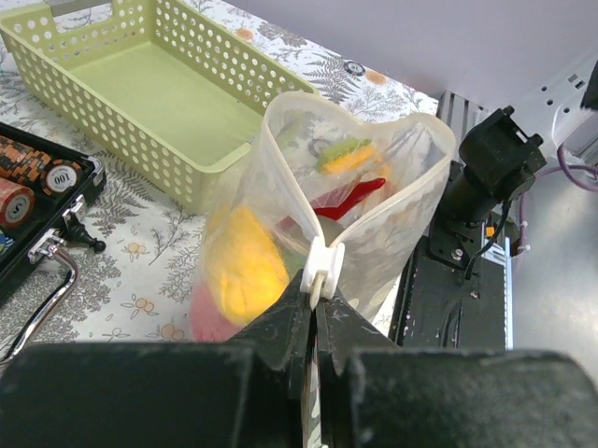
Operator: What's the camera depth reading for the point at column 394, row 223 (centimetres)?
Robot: 14.3 cm
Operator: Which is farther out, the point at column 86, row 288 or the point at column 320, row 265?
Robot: the point at column 86, row 288
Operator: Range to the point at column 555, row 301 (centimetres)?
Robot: 49.7 cm
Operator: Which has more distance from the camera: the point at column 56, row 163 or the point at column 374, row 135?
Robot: the point at column 56, row 163
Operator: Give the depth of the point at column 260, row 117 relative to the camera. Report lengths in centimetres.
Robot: 56.3 cm
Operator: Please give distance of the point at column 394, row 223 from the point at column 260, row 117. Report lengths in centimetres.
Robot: 45.5 cm
